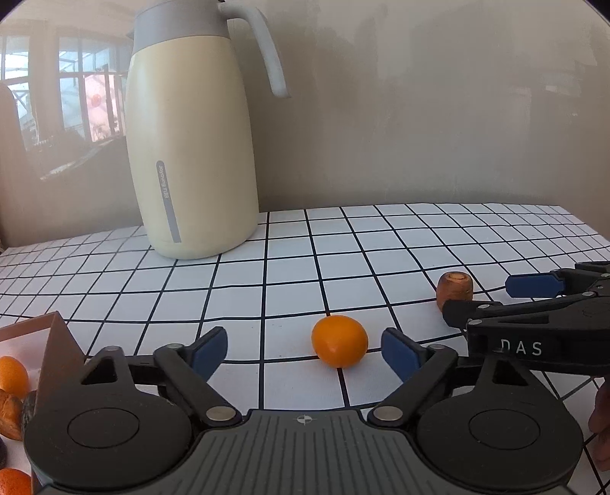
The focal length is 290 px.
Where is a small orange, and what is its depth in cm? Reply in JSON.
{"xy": [339, 346], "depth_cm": 15.3}
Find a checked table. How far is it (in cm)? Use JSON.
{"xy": [290, 267], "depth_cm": 25.8}
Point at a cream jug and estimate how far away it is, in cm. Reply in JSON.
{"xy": [191, 152], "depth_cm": 21.9}
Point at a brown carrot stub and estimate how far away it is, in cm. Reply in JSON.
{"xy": [455, 289], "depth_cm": 17.9}
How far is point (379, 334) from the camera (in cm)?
18.6
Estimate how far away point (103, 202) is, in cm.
36.1
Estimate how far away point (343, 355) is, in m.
0.15
